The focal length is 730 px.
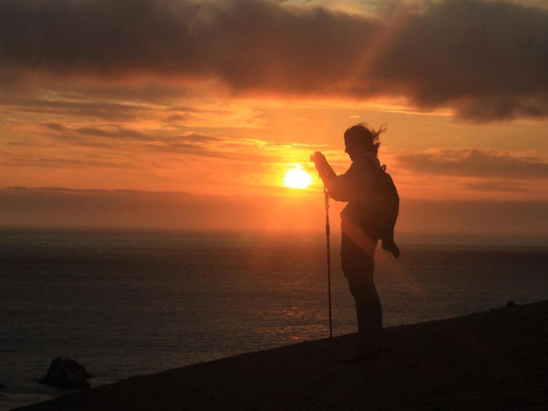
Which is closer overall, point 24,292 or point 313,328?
point 313,328

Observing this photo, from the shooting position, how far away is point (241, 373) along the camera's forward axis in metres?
9.88

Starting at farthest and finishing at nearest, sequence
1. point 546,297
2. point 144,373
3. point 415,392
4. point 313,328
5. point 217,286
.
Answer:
point 217,286 > point 546,297 > point 313,328 > point 144,373 > point 415,392

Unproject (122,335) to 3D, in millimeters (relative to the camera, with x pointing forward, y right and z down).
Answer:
(37352, -7736, 6653)

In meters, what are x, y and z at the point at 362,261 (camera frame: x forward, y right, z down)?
(8.84, 1.07, 0.68)

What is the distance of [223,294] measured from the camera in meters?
62.7

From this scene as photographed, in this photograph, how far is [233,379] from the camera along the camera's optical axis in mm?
9584

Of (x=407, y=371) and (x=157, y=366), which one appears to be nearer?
(x=407, y=371)

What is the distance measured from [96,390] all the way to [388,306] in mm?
42713

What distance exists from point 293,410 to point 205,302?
48.0 metres

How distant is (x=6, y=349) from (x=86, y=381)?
36.2 feet

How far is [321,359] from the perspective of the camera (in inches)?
386

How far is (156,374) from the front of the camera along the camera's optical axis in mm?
11182

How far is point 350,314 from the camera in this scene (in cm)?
4426

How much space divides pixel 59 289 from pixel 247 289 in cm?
1794

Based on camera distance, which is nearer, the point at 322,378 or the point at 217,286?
the point at 322,378

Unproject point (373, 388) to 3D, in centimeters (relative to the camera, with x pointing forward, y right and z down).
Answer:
(775, 105, 193)

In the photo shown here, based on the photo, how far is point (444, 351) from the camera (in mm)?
8764

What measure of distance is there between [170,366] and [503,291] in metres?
49.9

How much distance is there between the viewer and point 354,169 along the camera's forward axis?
878 cm

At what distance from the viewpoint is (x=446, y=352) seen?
28.6ft

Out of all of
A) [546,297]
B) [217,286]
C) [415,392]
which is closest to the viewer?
[415,392]

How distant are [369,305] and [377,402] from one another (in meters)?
1.82
